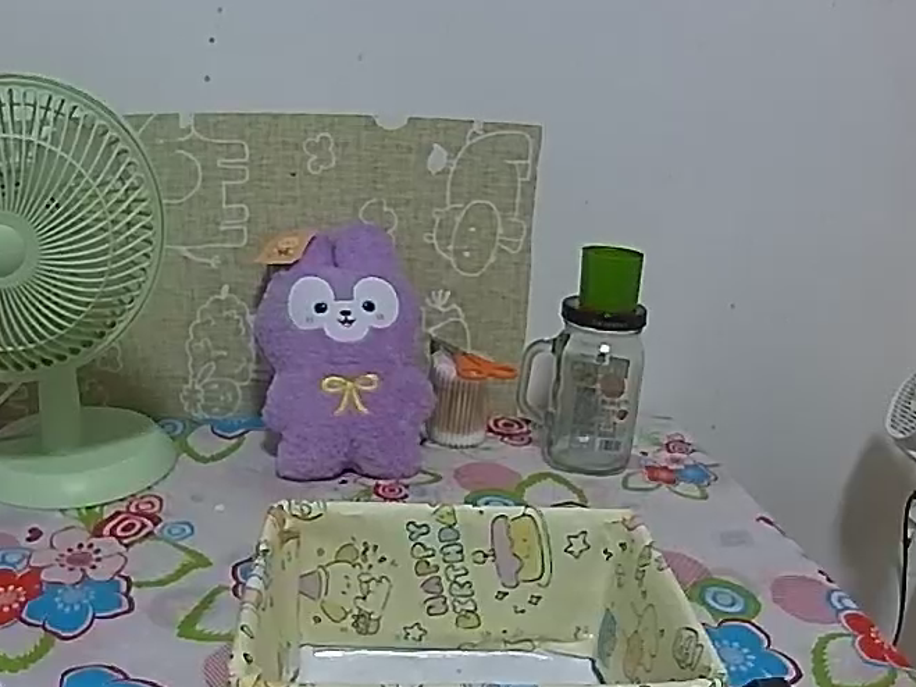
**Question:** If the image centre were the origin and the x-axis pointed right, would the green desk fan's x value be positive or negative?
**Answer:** Negative.

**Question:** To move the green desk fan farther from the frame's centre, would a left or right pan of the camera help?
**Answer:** Right.

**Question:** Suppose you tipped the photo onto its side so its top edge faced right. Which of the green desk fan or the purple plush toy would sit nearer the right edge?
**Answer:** The green desk fan.

